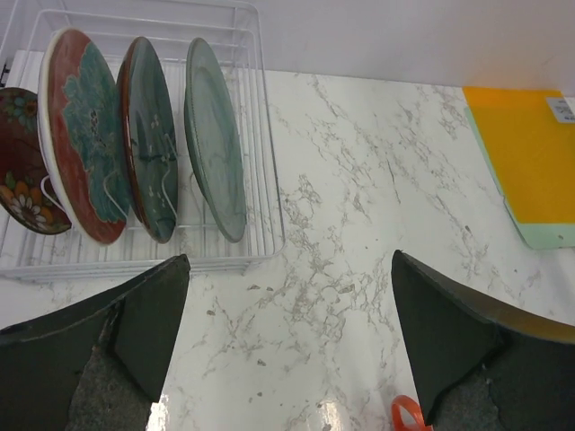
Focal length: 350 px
### Which is nearer to the camera, would you say: the spot at pixel (x=290, y=168) or the grey-green plate at (x=216, y=138)?
The grey-green plate at (x=216, y=138).

### Find the depth of the red floral plate at (x=85, y=135). [centimeters]
Roughly 37.1 cm.

### Under 29 cm from the camera, the dark teal plate at (x=154, y=135)? Reply YES or NO.
NO.

### Which has the larger depth value, the spot at pixel (x=214, y=279) or the spot at pixel (x=384, y=170)?
The spot at pixel (x=384, y=170).

### I need to know which is nearer the camera, the spot at pixel (x=25, y=220) or the spot at pixel (x=292, y=349).
The spot at pixel (x=25, y=220).

### If I'm looking through this camera, how far away is the spot at pixel (x=343, y=400)? [centimeters]
Roughly 41.7 cm.

### Tell me the distance between the camera and the spot at pixel (x=199, y=268). [centimeters]
Roughly 45.1 cm.

### How much is the distance from the grey-green plate at (x=216, y=138) to the red floral plate at (x=85, y=135)? [centimeters]
Roughly 13.9 cm.

